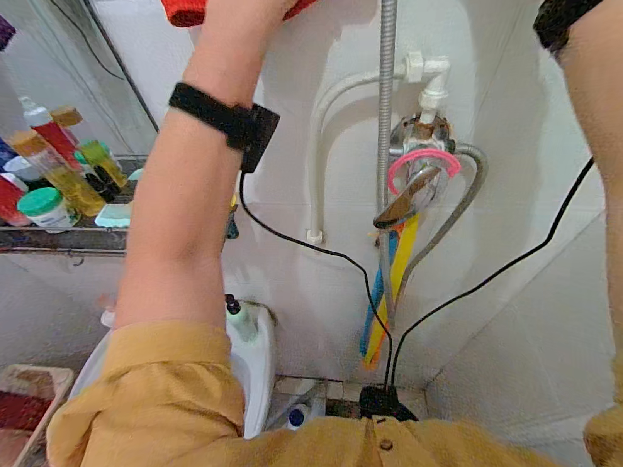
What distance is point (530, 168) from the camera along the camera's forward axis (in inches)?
17.14

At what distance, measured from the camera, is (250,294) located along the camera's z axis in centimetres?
76.0

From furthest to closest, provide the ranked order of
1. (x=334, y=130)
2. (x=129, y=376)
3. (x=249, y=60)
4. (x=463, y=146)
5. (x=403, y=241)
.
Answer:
(x=403, y=241) > (x=334, y=130) > (x=463, y=146) > (x=249, y=60) > (x=129, y=376)

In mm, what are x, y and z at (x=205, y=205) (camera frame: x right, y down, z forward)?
(-91, -23, 232)

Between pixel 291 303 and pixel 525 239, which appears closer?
pixel 525 239

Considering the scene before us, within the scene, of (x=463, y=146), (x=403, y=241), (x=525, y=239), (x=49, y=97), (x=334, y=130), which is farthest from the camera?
(x=49, y=97)

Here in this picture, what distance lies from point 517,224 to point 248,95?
1.630 ft

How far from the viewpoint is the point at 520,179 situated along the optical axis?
45.2 cm

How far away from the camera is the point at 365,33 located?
1.025 feet

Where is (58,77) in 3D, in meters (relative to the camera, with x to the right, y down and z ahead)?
(-0.839, -0.517, 0.898)

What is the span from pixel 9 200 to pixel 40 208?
60 mm

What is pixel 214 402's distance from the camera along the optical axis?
0.177 metres

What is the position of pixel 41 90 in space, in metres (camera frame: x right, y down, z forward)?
(-0.846, -0.447, 0.848)

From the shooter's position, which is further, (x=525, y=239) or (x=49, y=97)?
(x=49, y=97)

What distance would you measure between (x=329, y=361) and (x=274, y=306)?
0.273 metres

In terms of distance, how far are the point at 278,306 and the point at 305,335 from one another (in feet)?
0.479

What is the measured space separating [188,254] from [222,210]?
0.050 meters

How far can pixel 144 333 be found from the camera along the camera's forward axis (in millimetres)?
200

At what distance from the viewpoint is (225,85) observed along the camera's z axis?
0.705 ft

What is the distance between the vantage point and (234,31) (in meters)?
0.211

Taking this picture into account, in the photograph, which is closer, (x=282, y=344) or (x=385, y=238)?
(x=385, y=238)

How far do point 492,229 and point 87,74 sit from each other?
1.382 metres

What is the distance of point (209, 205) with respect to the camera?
0.235 metres
